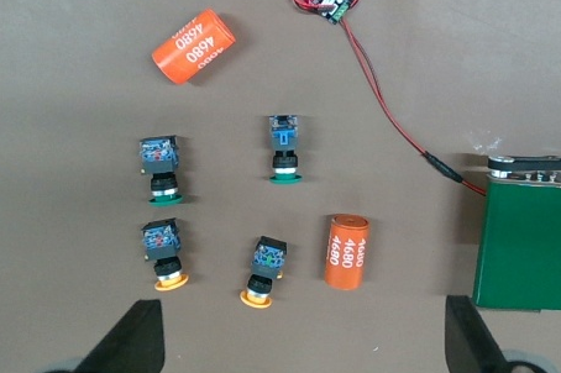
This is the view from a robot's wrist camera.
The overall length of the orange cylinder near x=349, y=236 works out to 8.5 centimeters.
